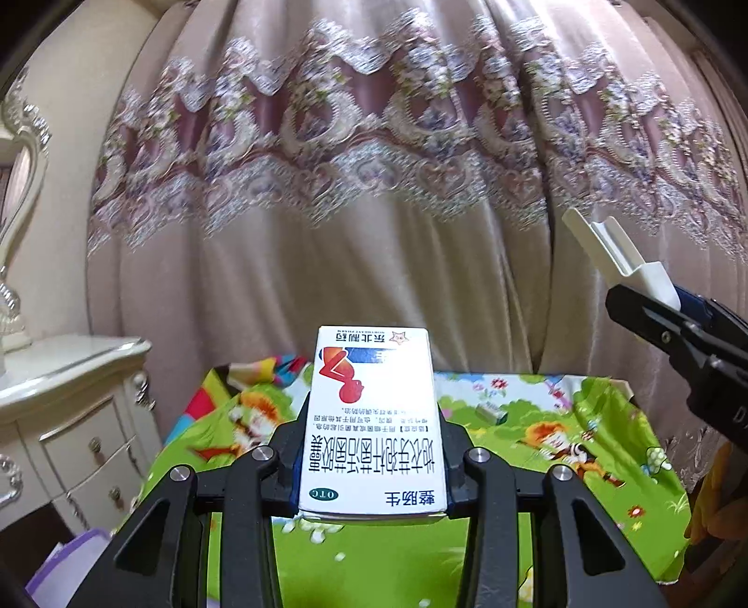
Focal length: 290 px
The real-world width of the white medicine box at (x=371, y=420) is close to 4 centimeters.
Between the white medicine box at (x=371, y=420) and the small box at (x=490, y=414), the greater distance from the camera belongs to the small box.
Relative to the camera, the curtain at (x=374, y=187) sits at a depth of 62 centimeters.
